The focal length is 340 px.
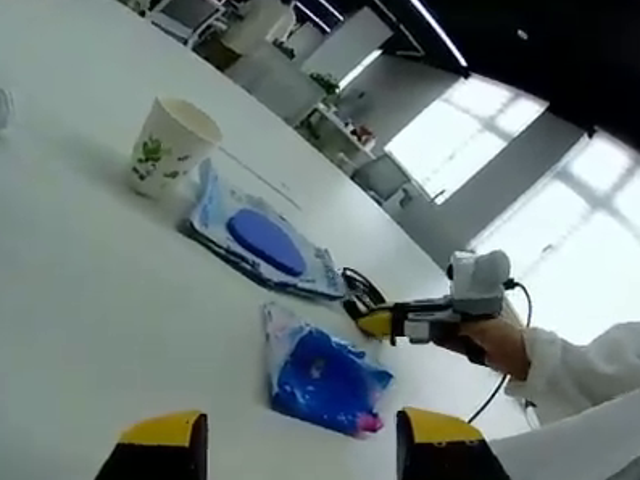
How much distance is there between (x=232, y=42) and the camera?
2.342 metres

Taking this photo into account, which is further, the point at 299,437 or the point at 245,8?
the point at 245,8

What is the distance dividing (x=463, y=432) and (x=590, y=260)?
8.683 ft

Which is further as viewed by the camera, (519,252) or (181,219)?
(519,252)

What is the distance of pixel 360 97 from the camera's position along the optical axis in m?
5.953

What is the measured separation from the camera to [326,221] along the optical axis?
642 mm

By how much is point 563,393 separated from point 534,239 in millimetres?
2536

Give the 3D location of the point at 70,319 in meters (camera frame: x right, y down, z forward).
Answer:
(-0.140, 0.043, 0.150)

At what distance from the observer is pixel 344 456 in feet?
0.777

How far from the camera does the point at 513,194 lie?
267.1 cm

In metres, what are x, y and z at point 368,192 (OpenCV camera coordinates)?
(0.439, -0.434, 3.052)

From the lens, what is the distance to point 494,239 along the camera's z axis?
104.89 inches

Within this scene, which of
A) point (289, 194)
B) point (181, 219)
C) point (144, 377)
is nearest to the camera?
point (144, 377)

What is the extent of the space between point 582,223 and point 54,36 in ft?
9.893

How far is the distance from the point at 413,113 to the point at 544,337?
4.808 metres

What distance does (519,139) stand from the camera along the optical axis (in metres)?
2.875

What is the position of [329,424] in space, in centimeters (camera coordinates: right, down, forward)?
(0.9, 15.0, 24.9)

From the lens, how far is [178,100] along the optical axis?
0.278 meters

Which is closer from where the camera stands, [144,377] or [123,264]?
[144,377]

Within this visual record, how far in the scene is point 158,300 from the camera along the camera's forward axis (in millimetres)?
215

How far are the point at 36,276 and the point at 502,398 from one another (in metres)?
1.099

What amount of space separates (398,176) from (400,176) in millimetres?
16

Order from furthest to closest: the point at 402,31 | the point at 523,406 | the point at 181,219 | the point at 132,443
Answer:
1. the point at 402,31
2. the point at 523,406
3. the point at 181,219
4. the point at 132,443
